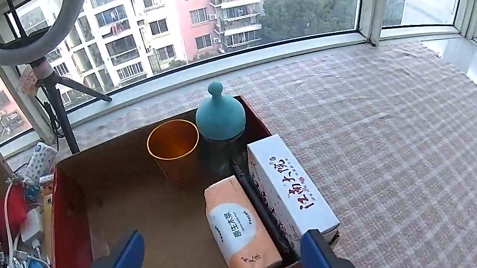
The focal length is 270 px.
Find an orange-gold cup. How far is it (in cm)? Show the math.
Pixel: (171, 144)
Edges: (172, 180), (173, 120)
Span in pixels = sqrt((173 - 172)^2 + (180 - 120)^2) = 60 px
Physical span ≈ 8.5 cm
Distance = focal length * physical span / span in pixels = 270 * 8.5 / 60 = 38.2 cm
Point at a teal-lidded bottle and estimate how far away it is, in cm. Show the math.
Pixel: (221, 118)
Edges: (198, 129), (244, 129)
Span in pixels = 244 - 198 = 46 px
Physical span ≈ 5.8 cm
Distance = focal length * physical span / span in pixels = 270 * 5.8 / 46 = 34.0 cm
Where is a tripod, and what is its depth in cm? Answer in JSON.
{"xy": [54, 80], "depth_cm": 37.0}
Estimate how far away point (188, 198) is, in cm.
38.1
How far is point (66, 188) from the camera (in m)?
0.34
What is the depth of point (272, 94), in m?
0.52
